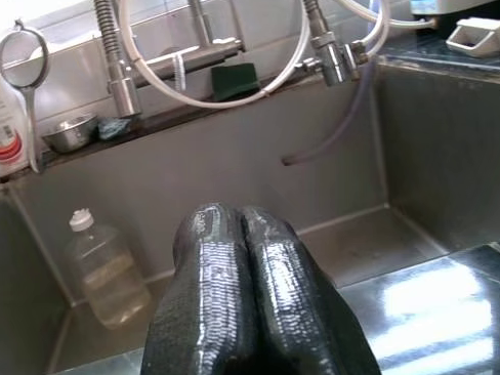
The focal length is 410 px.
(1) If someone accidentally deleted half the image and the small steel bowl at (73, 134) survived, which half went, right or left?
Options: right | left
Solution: right
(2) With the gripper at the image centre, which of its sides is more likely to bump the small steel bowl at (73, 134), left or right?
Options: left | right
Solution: left
